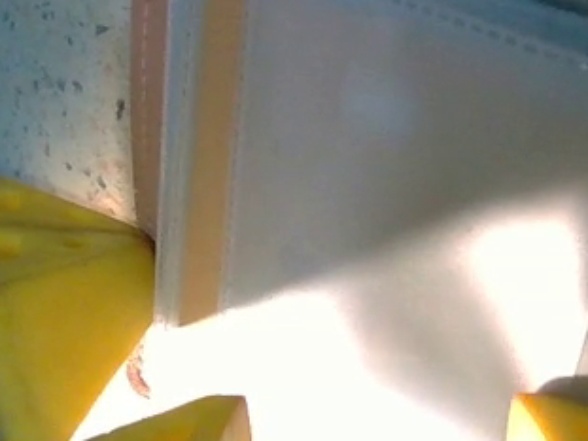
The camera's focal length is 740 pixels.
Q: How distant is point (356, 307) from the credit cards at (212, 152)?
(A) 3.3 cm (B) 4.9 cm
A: A
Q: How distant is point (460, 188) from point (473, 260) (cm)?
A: 0.9 cm
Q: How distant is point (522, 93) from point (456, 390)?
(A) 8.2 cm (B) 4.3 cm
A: B
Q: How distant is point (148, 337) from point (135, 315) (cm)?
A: 1.4 cm
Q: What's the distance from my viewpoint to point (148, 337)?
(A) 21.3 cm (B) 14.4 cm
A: B
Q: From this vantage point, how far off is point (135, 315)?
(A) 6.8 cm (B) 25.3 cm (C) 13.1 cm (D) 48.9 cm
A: C
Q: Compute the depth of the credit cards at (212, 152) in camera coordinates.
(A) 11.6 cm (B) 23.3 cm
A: A
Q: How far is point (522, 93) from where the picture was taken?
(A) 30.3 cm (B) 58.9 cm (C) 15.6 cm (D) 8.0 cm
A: D
